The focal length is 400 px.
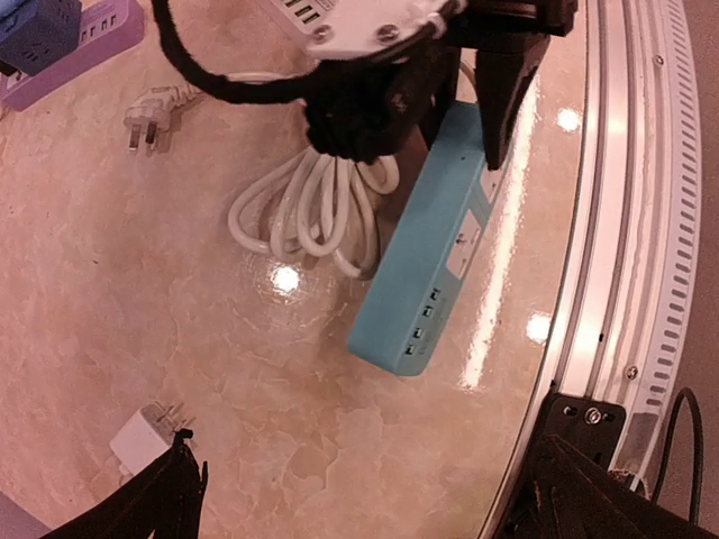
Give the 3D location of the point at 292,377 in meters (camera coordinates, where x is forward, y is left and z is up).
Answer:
(0.246, 0.044, -0.069)

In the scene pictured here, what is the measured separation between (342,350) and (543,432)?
0.15 metres

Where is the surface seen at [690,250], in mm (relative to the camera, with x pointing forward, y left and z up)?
(244, -267, 16)

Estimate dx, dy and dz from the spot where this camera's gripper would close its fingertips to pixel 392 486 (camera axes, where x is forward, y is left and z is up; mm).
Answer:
(146, -20, -95)

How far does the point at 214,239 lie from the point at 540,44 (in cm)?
22.2

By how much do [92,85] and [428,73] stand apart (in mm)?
311

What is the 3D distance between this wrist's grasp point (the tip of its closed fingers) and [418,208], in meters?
0.13

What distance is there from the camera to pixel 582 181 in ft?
0.82

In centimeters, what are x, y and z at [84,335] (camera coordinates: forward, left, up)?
(25.0, 21.1, -5.0)

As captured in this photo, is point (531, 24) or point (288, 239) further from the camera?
point (288, 239)

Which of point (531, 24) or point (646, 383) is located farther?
point (646, 383)

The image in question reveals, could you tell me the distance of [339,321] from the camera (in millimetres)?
248

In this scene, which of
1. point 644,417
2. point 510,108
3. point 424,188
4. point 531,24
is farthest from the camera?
point 644,417

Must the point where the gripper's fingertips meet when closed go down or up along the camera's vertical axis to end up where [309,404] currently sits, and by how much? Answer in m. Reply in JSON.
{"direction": "down", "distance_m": 0.036}

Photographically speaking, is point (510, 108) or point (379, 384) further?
point (379, 384)

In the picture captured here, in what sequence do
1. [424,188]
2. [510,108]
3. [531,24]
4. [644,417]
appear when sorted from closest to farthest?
[531,24] → [510,108] → [424,188] → [644,417]

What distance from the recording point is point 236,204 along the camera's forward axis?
25.4 cm

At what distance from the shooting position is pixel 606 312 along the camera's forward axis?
0.24m

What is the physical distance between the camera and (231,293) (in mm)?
250

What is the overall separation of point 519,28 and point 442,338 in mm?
183

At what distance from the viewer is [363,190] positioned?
25.3cm

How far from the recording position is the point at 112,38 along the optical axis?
0.24 meters

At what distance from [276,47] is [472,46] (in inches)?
7.02

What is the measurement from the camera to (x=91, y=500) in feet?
0.79

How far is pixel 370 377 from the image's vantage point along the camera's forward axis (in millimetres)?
245

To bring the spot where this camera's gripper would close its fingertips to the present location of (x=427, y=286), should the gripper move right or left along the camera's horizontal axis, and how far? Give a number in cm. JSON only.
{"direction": "right", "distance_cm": 3.0}

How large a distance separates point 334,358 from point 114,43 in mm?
312
